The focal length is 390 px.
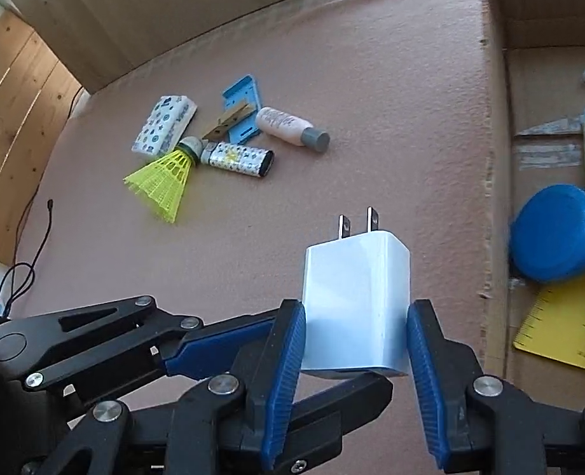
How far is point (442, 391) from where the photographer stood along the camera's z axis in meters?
0.074

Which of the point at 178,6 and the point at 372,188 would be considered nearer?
the point at 372,188

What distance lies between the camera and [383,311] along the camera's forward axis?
111 mm

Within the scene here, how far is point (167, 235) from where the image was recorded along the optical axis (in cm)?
35.4

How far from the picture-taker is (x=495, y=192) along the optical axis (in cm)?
14.7

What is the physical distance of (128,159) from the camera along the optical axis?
459 mm

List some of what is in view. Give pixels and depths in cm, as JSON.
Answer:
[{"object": "white plug charger", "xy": [357, 303], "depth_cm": 11.5}, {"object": "tissue pack", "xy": [163, 124], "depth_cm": 38.1}, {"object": "wooden peg", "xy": [238, 108], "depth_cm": 33.4}, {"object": "patterned lighter", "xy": [238, 159], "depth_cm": 31.8}, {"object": "open cardboard box", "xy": [495, 124], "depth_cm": 15.7}, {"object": "blue round lid", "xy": [555, 232], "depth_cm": 15.3}]

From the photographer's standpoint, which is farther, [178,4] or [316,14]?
[178,4]

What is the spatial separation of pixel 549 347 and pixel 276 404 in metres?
0.145

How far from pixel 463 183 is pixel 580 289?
0.095 meters

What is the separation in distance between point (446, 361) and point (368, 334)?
2.9 cm

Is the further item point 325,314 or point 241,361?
point 325,314

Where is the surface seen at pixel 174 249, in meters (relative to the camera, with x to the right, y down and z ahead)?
(-0.106, 0.012, 0.340)

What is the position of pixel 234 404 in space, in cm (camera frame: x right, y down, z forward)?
(-1.3, 3.5, 7.7)

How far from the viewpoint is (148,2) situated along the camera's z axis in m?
0.457

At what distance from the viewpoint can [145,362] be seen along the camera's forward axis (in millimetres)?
124

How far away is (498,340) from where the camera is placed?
0.142m

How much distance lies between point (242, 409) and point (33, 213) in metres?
0.743
